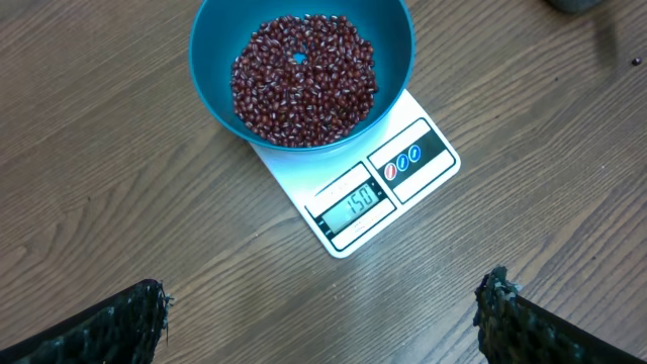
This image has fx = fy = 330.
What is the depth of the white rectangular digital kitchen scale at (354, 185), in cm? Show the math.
Real size ≈ 15.1 cm
Edges: (294, 204), (424, 110)
Size in the image = √((424 − 294)² + (204 − 110)²) = 160 px
Distance = focal length × real size ÷ size in the image = 330 × 15.1 ÷ 160 = 31.1 cm
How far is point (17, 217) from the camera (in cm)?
32.7
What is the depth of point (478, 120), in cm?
33.3
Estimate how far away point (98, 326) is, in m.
0.07
